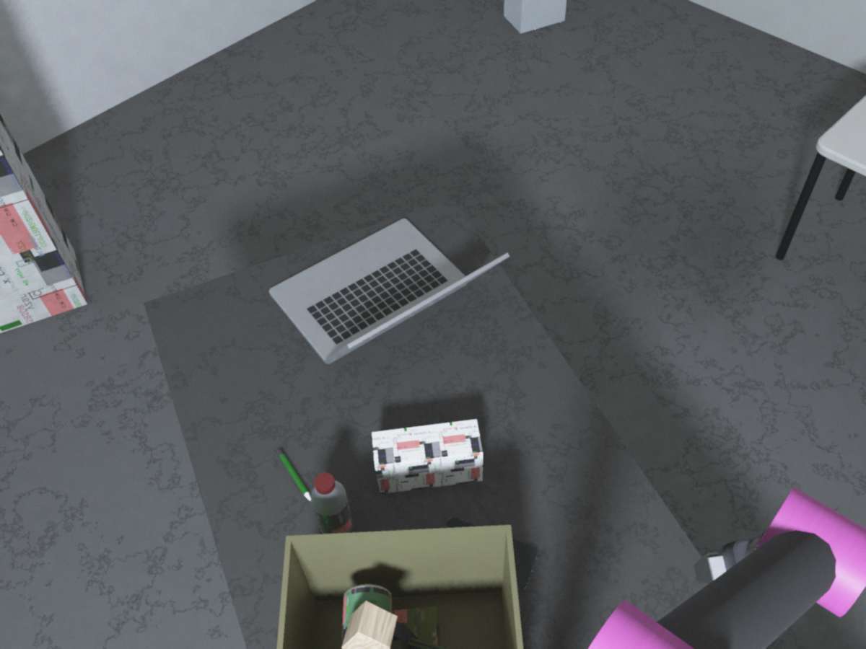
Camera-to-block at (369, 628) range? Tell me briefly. Estimated at 103 cm.
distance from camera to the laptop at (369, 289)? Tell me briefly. Estimated at 165 cm.
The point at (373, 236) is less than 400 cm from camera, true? Yes
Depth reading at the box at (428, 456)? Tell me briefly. It's roughly 132 cm from the lens.
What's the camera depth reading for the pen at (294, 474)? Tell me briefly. Close to 140 cm.
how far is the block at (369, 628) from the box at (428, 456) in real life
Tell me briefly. I'd say 34 cm.
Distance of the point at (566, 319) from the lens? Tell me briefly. Maybe 256 cm.
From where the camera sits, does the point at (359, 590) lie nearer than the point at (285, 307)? Yes
